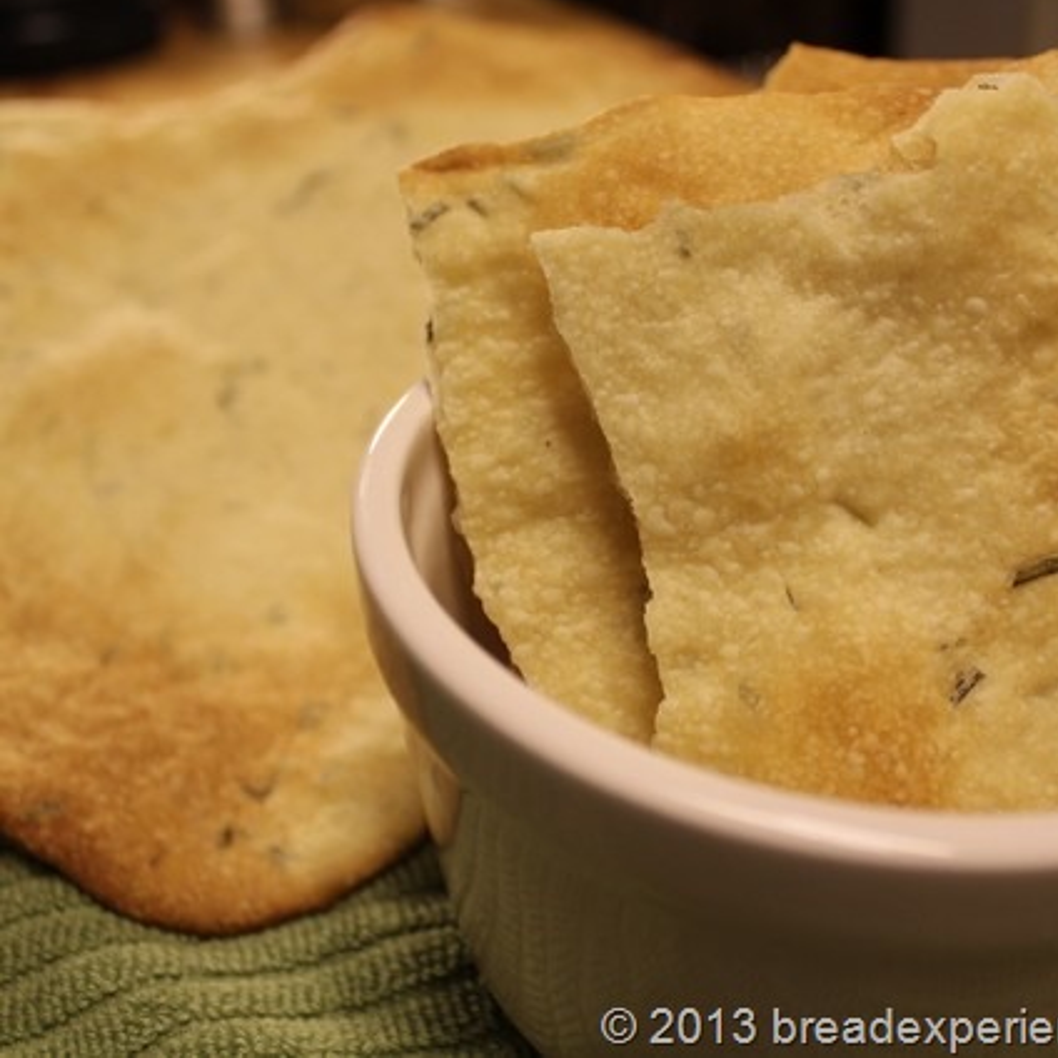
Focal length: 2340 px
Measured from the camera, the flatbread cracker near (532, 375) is 0.238 meters away.
